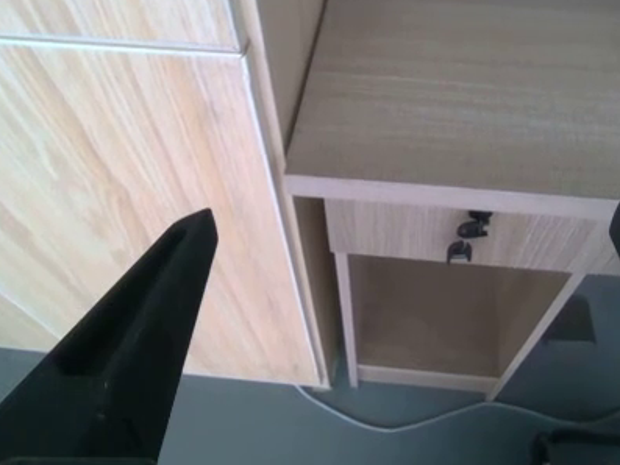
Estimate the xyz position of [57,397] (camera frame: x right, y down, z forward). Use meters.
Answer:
(-0.038, 0.025, 0.081)

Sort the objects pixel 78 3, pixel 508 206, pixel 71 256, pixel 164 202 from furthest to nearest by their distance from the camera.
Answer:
pixel 71 256 > pixel 164 202 > pixel 508 206 > pixel 78 3

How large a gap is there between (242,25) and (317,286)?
409 mm

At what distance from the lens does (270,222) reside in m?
0.52

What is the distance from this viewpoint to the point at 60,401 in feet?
0.26

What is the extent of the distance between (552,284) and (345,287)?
268 millimetres

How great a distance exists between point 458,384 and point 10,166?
2.668 feet

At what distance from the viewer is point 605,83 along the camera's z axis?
47.6cm

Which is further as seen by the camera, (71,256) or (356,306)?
(356,306)

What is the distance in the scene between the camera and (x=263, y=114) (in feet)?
1.35

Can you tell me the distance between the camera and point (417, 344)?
0.95 meters

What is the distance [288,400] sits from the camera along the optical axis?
41.20 inches

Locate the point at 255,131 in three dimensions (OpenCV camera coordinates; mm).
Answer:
(-43, -80, 416)

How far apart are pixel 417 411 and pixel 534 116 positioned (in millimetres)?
723

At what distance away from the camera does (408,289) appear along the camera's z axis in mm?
1013

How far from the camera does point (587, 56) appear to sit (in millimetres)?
499

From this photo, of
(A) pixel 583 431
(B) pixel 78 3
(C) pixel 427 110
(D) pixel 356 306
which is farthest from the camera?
(A) pixel 583 431

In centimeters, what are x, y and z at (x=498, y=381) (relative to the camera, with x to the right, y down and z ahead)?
(34.4, 27.3, 89.9)

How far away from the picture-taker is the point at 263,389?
1065 millimetres

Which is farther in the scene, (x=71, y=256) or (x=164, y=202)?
(x=71, y=256)

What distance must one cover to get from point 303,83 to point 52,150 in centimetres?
23.6

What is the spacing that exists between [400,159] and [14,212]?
0.42m

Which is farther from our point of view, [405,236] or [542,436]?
[542,436]
